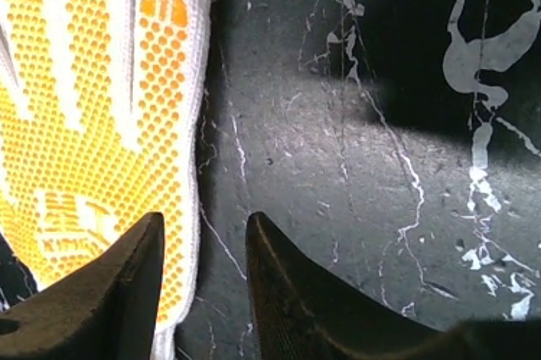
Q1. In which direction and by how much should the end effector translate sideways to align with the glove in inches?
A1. 2 inches left

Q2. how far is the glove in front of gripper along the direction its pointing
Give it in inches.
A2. 3 inches

